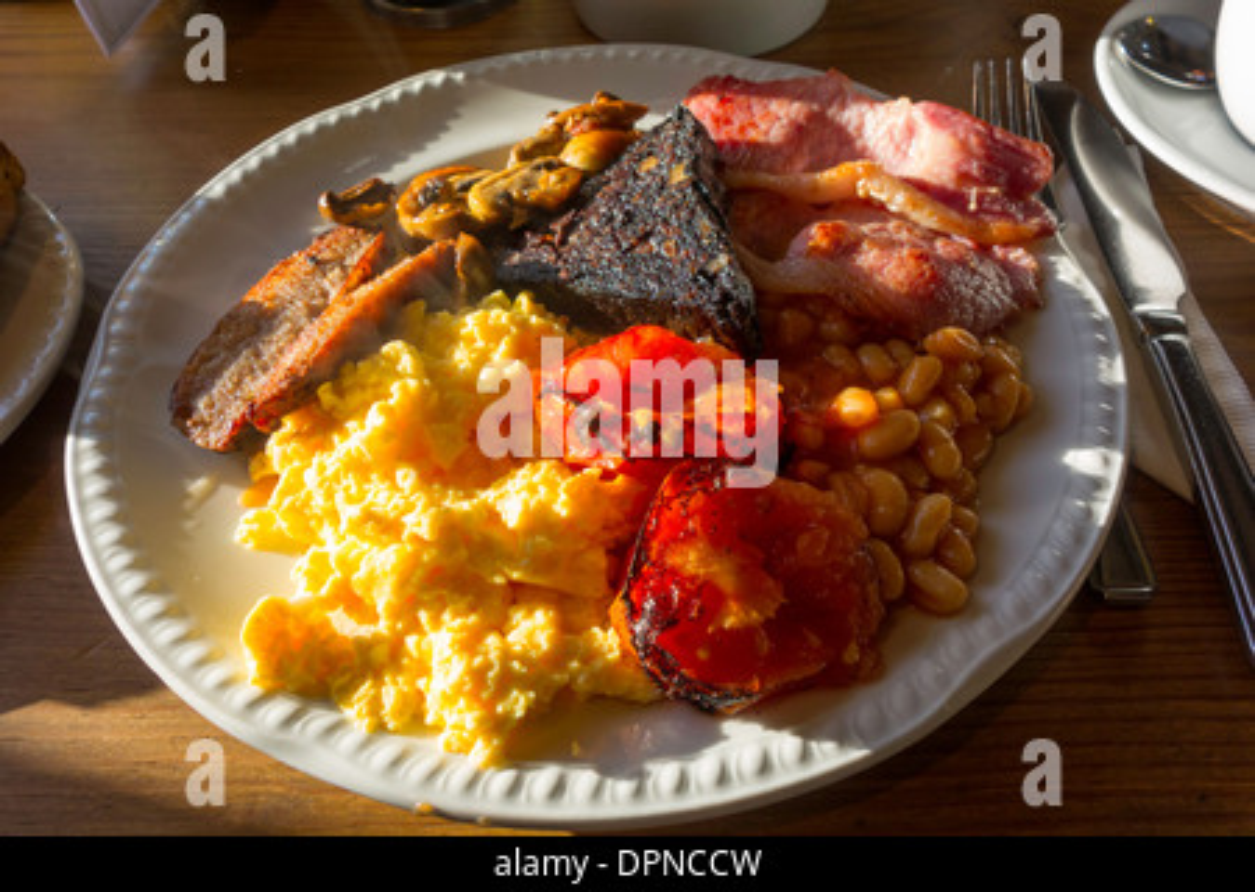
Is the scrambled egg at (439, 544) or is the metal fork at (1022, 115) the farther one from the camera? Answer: metal fork
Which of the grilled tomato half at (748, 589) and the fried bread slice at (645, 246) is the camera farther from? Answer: fried bread slice
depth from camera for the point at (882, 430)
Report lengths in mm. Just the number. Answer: 374
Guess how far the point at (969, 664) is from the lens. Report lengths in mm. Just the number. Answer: 341
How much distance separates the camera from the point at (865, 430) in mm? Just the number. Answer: 376
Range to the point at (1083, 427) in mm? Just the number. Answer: 381
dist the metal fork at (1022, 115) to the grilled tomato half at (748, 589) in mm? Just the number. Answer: 227
